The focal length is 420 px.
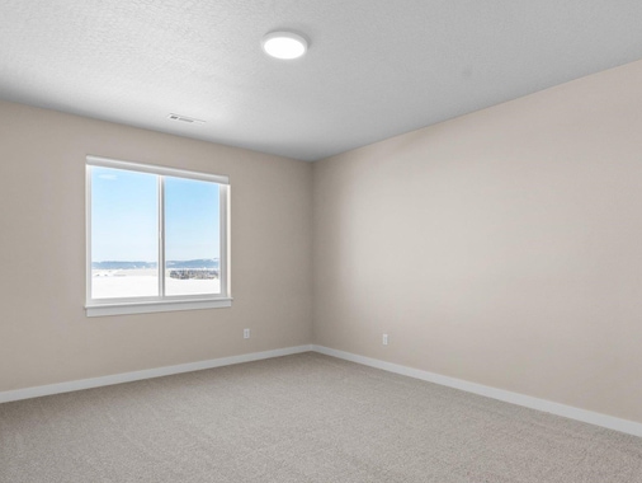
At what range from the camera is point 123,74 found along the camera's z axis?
10.8 feet

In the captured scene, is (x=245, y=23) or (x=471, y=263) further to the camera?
(x=471, y=263)

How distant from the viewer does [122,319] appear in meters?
4.37

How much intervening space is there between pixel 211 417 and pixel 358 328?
228 cm

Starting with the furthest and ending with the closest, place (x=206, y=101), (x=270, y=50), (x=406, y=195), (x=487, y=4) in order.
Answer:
(x=406, y=195)
(x=206, y=101)
(x=270, y=50)
(x=487, y=4)

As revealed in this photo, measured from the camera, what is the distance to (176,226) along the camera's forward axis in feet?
16.0

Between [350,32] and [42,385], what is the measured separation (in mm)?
3911

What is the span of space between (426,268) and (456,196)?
31.2 inches

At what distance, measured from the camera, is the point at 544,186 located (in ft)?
11.1

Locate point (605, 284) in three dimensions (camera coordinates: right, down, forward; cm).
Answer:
(209, 31, 298)

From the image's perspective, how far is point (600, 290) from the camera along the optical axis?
300 cm

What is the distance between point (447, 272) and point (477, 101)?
1.59 meters

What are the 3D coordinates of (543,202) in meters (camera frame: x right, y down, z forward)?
(1.82, -0.31, 3.39)

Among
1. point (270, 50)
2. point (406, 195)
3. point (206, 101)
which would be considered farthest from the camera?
point (406, 195)

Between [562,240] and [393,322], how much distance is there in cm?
201

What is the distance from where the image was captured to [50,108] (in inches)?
159

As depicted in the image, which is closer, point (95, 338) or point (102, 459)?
point (102, 459)

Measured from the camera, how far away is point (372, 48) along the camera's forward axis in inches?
112

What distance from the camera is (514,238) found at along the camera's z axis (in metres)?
3.59

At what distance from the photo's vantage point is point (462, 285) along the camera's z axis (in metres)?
3.98

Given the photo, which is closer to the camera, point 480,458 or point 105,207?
point 480,458

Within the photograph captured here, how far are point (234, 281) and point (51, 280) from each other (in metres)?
1.84

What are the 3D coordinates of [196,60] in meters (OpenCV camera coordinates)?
(-0.85, -1.24, 3.06)
